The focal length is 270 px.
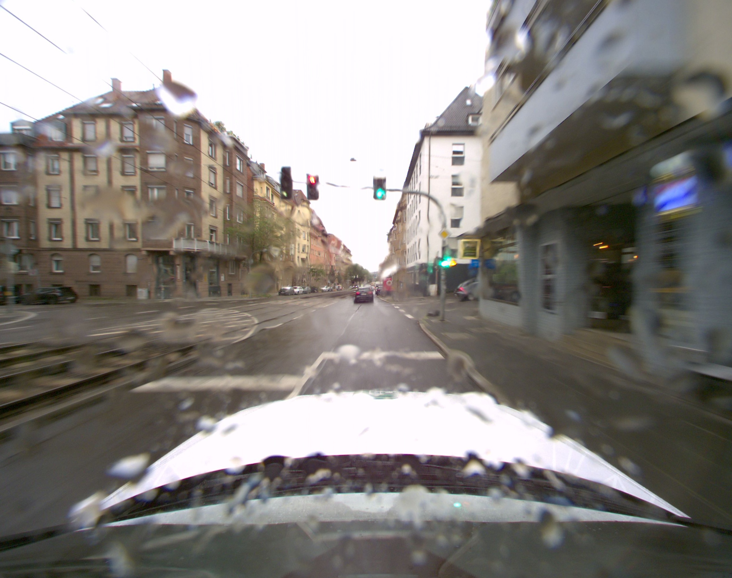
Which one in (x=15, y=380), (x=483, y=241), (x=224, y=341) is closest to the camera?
(x=15, y=380)

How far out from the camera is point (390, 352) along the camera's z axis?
643 centimetres

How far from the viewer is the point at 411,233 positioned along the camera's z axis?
122 ft

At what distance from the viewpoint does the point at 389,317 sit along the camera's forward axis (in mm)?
13151

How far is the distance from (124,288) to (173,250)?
710cm

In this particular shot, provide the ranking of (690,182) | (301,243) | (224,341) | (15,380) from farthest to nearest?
1. (301,243)
2. (224,341)
3. (15,380)
4. (690,182)

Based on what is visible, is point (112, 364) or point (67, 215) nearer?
point (112, 364)

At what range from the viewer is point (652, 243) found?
4.33 metres

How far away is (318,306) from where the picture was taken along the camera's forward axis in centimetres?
1984

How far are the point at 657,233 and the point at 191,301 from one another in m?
30.6

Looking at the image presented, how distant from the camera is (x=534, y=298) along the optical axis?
7.55 metres

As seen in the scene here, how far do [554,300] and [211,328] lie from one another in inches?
413

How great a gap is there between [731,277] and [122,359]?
35.4ft

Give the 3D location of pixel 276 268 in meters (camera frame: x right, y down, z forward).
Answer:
(-17.20, -3.44, 49.58)

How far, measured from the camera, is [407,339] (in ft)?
26.7

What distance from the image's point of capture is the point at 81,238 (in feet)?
90.3

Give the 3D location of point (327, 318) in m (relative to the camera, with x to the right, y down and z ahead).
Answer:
(-2.06, 1.42, 12.78)

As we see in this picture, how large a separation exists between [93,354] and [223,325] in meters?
4.30

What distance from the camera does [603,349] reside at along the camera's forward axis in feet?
17.4

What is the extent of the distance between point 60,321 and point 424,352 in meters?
16.4

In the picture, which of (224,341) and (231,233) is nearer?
(224,341)

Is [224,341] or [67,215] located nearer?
[224,341]

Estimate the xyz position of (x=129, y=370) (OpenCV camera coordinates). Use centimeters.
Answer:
(-474, 161, 537)
